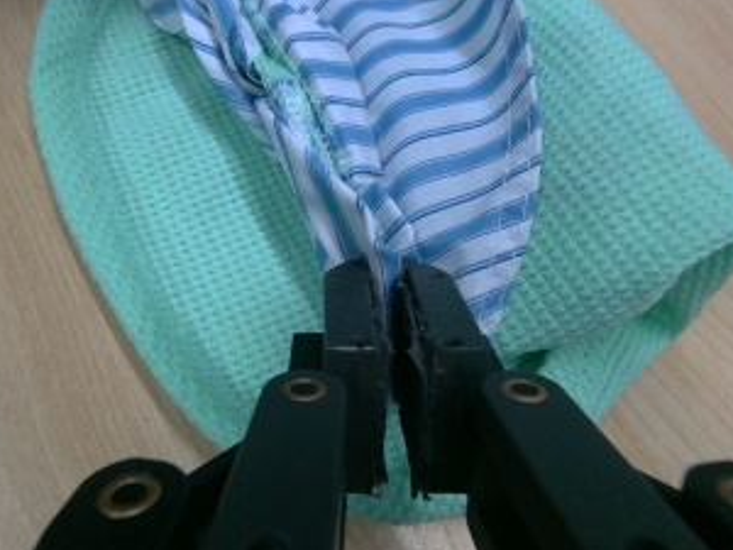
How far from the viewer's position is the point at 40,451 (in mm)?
96

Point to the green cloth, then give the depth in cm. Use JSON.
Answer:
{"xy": [152, 199], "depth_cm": 12.0}

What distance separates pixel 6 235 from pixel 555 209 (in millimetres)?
112

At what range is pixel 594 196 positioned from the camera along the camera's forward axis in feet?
0.36

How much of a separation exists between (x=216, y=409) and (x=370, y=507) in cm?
3.7

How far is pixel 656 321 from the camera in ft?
0.42

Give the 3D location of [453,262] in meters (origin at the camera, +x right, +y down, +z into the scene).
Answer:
(0.015, -0.002, 0.093)

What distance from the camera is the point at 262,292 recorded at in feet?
0.33

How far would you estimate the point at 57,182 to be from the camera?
0.12 meters

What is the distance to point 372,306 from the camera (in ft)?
0.29

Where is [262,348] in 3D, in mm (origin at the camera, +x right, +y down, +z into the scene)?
(-21, 15, 108)

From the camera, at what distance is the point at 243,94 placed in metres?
0.11

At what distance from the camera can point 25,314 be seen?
0.10m

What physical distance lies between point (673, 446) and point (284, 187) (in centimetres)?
10.6

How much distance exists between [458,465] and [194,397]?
54 mm

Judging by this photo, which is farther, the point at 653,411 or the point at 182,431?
the point at 653,411

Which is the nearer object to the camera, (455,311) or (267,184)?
(455,311)

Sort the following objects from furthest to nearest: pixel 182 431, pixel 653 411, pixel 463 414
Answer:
pixel 653 411 > pixel 182 431 > pixel 463 414
